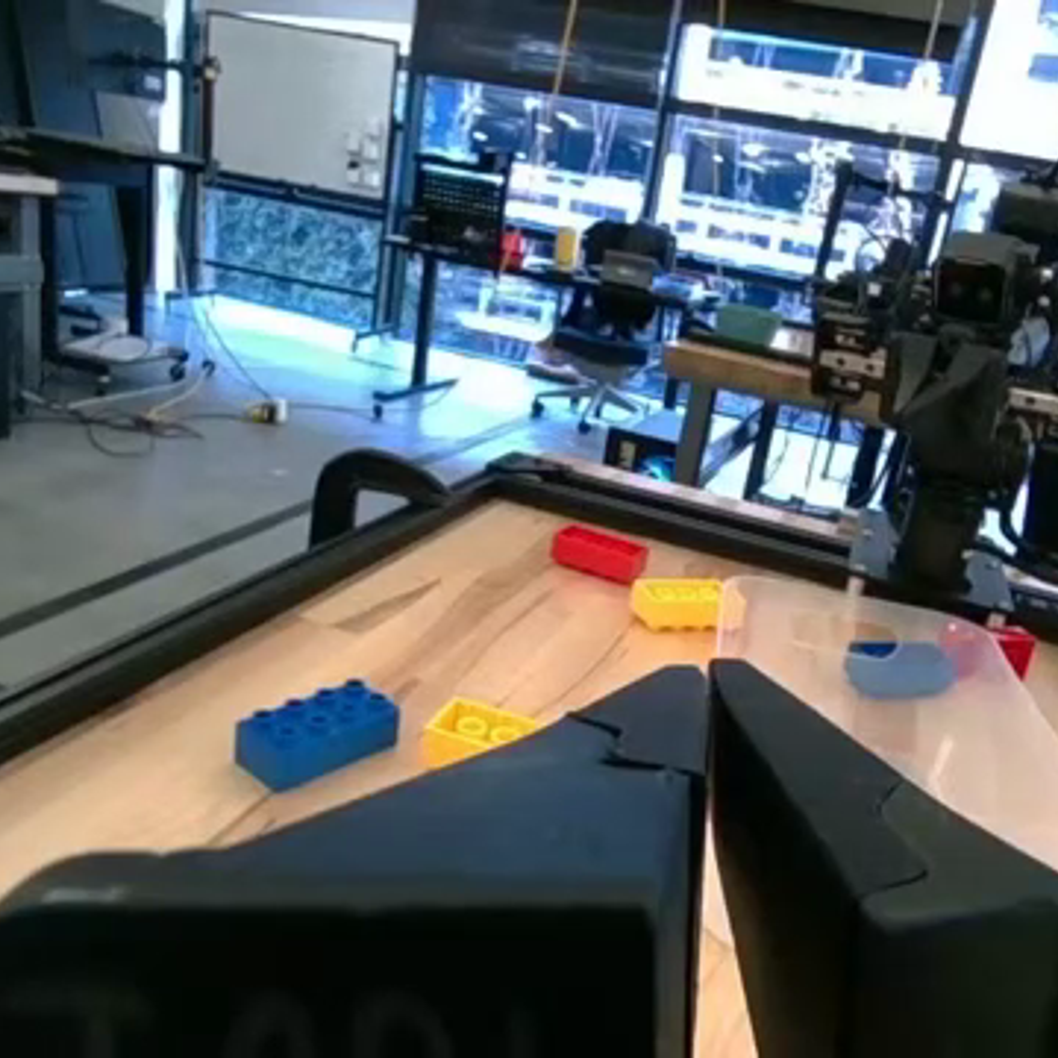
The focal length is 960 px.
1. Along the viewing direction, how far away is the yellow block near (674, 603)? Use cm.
62.8 centimeters.
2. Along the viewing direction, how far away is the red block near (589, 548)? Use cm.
69.8 centimeters.
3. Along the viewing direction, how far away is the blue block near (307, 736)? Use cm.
40.6 centimeters.
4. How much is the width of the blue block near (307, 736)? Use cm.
3.5 centimeters.
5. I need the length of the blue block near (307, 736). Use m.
0.069 meters.
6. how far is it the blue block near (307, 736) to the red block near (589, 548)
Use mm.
322 millimeters.
